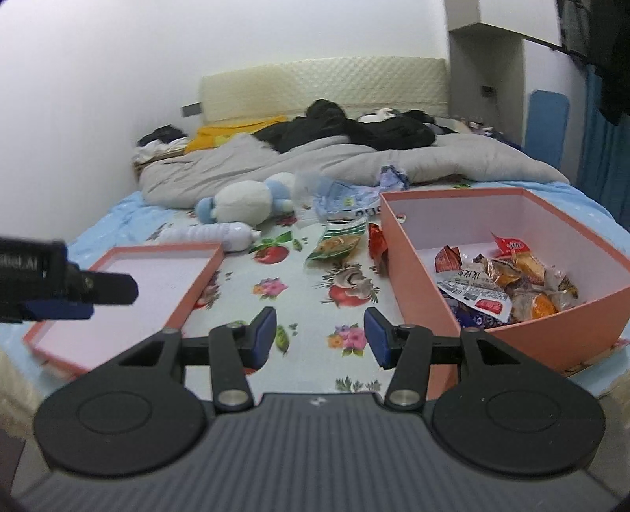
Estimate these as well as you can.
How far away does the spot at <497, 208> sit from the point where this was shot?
19.5 inches
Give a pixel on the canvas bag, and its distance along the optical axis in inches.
not in the image
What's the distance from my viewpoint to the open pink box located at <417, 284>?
11.8 inches
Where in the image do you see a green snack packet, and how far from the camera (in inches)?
<338, 239>, 21.7 inches
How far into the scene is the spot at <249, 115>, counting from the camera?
76.3 inches
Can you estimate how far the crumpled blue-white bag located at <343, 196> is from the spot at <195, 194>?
17.5 inches
